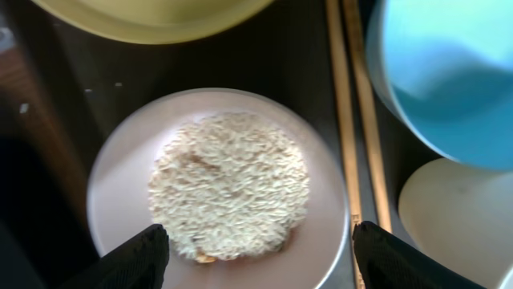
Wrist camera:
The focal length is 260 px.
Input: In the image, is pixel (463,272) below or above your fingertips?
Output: below
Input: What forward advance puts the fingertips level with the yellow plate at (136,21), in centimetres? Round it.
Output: 8
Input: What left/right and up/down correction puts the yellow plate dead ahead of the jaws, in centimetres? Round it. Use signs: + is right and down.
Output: -7, -7
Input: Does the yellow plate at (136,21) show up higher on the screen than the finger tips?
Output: yes
